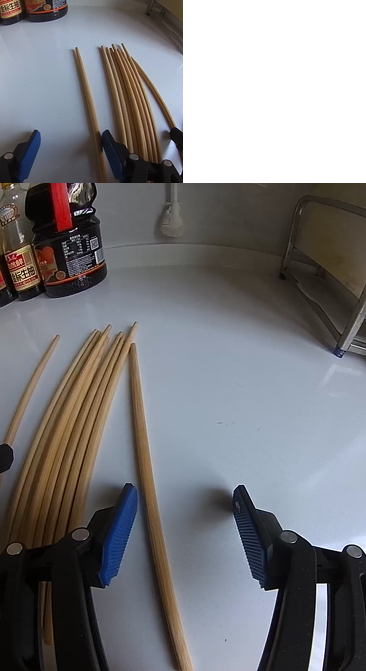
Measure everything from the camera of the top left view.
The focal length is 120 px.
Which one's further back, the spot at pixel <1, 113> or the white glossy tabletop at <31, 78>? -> the white glossy tabletop at <31, 78>
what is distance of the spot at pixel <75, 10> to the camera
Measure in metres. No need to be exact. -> 0.28 metres
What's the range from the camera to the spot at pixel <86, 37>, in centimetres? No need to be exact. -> 21 centimetres
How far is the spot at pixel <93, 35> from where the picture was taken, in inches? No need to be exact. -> 8 inches
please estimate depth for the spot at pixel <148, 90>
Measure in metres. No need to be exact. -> 0.17 metres
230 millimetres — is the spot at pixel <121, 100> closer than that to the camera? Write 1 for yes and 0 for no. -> 1
